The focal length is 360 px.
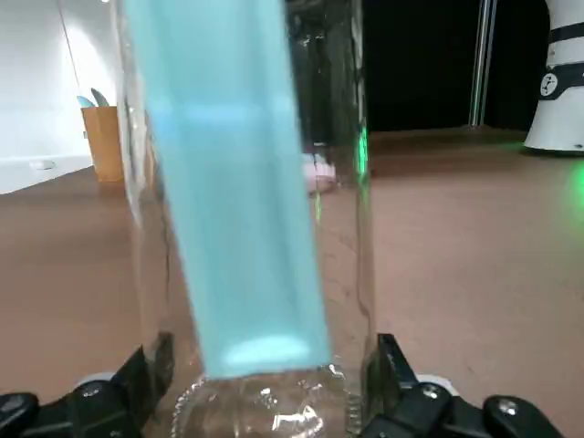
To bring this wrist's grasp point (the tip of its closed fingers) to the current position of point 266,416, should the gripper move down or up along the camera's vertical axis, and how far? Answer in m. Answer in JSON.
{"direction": "down", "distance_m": 0.021}

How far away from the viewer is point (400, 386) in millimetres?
105

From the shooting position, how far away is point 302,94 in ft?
0.65

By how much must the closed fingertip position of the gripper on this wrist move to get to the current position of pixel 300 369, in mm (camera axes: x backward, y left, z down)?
(62, -10, -12)

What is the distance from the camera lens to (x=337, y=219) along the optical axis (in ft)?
0.95

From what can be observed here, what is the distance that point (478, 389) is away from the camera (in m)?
0.15

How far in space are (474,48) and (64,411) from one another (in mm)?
1450

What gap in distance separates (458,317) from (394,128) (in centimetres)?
117.7

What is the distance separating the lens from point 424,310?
0.20 meters

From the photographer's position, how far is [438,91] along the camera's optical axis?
123.7 centimetres

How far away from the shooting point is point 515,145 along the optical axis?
2.550ft

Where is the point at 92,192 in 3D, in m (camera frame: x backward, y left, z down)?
(-0.562, 0.321, -0.050)

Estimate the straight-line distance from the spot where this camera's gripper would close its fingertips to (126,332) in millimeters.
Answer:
97

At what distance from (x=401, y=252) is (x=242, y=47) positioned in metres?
0.23

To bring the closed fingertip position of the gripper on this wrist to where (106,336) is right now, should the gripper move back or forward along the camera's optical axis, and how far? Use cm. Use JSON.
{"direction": "forward", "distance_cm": 4.1}

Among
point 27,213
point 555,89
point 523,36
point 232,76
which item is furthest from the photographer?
point 523,36

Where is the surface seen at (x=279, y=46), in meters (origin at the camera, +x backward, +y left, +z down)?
(-0.077, 0.003, -0.039)

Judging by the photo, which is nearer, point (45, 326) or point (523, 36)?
point (45, 326)

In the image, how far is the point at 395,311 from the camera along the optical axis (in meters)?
0.20

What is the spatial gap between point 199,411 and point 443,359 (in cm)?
11.1

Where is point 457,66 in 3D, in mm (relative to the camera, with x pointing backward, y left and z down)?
(-1213, -566, -546)

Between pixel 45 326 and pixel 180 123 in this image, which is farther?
pixel 45 326

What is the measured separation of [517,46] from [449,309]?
3.854ft

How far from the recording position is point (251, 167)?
0.277ft

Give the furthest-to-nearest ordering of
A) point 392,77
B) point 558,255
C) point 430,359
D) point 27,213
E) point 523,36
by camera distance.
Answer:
1. point 392,77
2. point 523,36
3. point 27,213
4. point 558,255
5. point 430,359

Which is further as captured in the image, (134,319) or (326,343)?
(134,319)

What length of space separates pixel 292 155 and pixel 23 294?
10.36 inches
